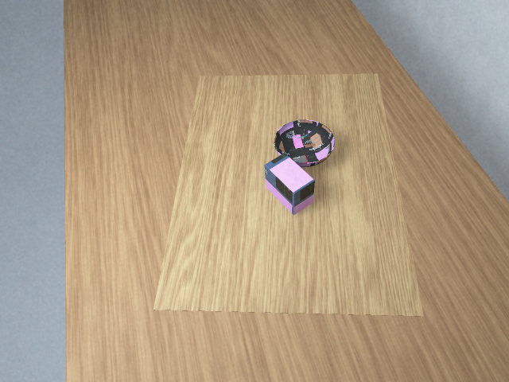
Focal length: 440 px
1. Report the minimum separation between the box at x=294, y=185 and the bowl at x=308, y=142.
5 mm
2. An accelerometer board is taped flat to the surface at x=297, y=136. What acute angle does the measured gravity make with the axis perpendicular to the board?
41 deg
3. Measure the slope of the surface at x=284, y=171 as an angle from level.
0 deg
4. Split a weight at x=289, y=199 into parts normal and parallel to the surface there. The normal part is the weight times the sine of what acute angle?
0 deg
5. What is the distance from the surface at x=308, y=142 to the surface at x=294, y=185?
145 mm
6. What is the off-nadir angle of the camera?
38 deg
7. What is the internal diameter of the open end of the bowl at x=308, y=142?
97 mm
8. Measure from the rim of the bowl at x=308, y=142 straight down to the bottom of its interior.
31 mm
